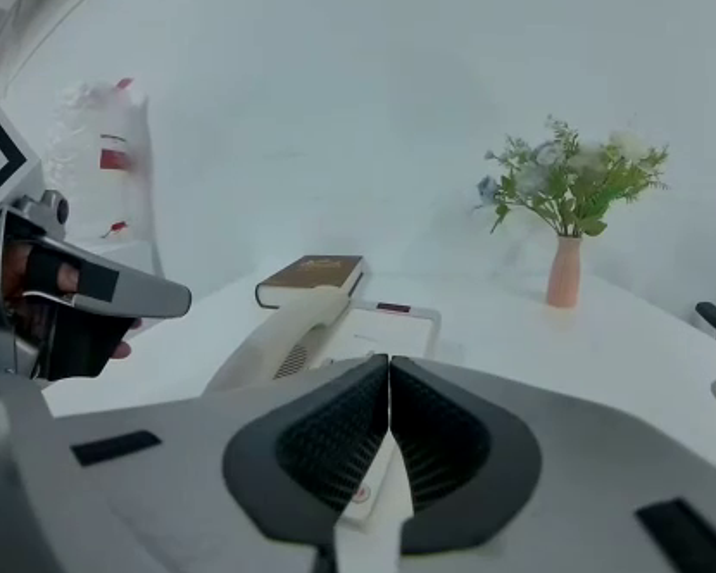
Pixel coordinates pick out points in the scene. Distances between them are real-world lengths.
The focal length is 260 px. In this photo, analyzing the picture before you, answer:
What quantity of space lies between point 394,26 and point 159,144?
0.786 metres

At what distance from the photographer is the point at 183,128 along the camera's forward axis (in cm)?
62.7

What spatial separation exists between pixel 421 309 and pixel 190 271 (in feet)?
2.548

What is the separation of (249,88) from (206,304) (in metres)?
0.555

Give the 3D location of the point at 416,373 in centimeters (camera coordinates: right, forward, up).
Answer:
(2.1, 9.7, -3.3)

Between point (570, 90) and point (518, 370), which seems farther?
point (570, 90)

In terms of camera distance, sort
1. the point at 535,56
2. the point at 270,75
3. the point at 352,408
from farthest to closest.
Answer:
the point at 270,75 > the point at 535,56 > the point at 352,408

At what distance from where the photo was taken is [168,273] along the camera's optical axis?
0.800m

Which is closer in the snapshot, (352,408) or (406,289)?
(352,408)

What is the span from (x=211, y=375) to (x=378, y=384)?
0.276 metres

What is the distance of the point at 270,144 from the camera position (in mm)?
593

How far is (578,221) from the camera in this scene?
333 millimetres

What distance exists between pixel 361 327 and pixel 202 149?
71.8cm

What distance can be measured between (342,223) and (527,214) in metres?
0.452

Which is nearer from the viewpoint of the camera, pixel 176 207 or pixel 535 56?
pixel 535 56

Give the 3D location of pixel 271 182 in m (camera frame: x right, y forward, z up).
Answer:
(-0.228, 0.625, 0.261)

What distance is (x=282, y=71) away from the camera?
52.1cm

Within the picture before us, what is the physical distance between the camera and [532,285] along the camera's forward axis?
504 mm

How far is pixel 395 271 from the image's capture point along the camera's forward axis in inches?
25.13

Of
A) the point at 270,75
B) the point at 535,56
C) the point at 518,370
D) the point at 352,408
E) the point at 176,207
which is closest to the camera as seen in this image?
the point at 352,408

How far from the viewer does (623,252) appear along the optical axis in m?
0.485

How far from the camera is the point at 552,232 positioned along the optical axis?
52.3 centimetres

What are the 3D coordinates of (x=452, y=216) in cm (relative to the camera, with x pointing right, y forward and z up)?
(22.1, 56.4, 15.9)
